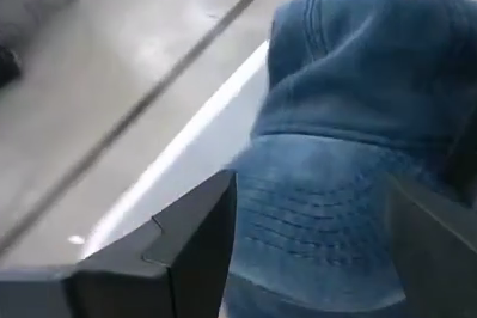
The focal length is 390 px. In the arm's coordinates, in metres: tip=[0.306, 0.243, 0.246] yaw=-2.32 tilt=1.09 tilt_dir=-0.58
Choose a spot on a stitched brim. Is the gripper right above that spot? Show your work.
Stitched brim: at (311, 228)
Spot straight below the gripper: (349, 261)
Gap right in the image ≈ -0.012 m
Gap up in the image ≈ 0.012 m
Image right, in the arm's axes = (cos(yaw), sin(yaw)) = (cos(-2.32), sin(-2.32)) = (-0.681, -0.732)
Image up, in the arm's axes = (-sin(yaw), cos(yaw)) = (0.732, -0.681)
Move = gap right * image right + gap up * image up = -0.012 * (-0.681, -0.732) + 0.012 * (0.732, -0.681) = (0.017, 0.001) m
New position = tip + move = (0.306, 0.243) + (0.017, 0.001) = (0.323, 0.244) m
Length of the move = sqrt(0.017^2 + 0.001^2) = 0.017 m
Lined up (within 0.02 m)? 0.017 < 0.02, so yes
